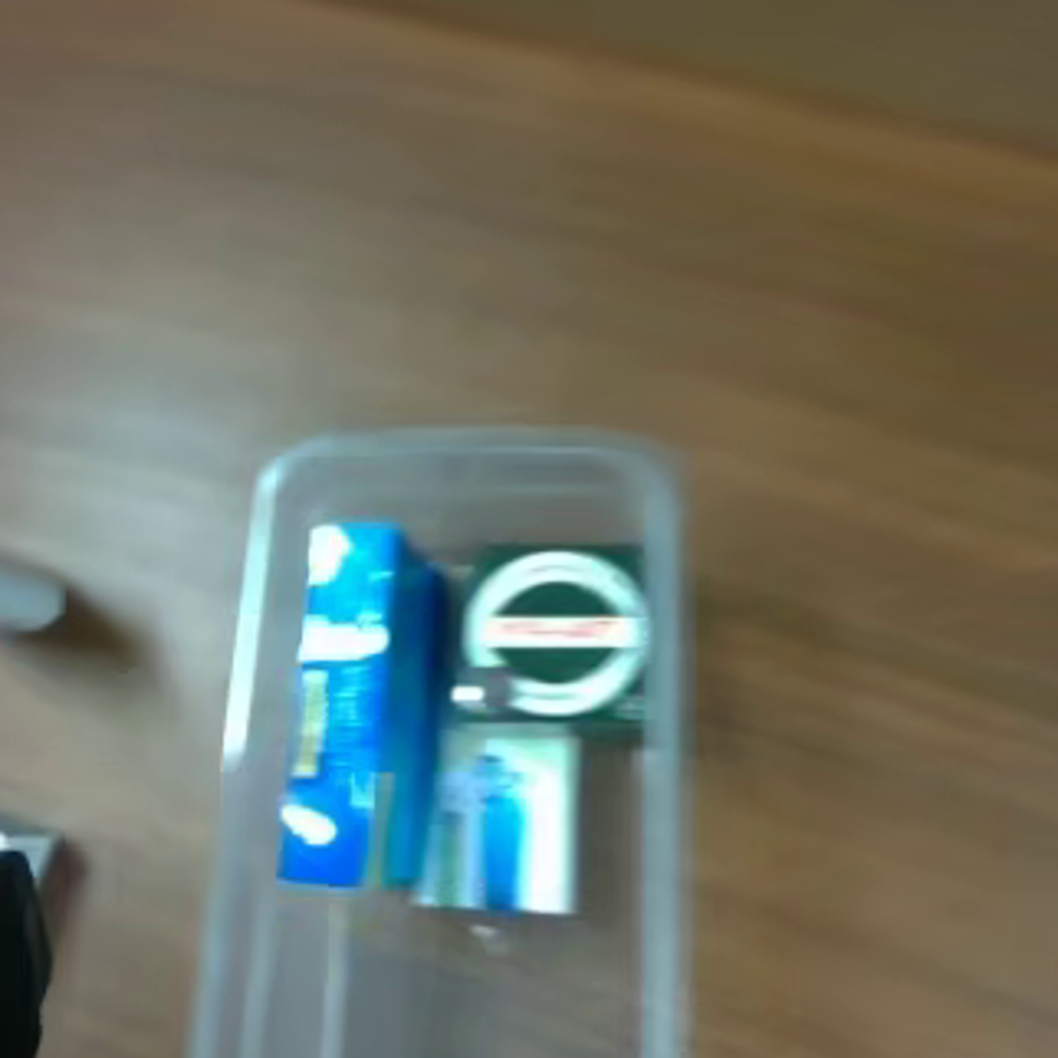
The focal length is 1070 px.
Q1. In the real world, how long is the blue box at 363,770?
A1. Around 111 millimeters.

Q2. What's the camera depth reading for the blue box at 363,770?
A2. Around 322 millimeters.

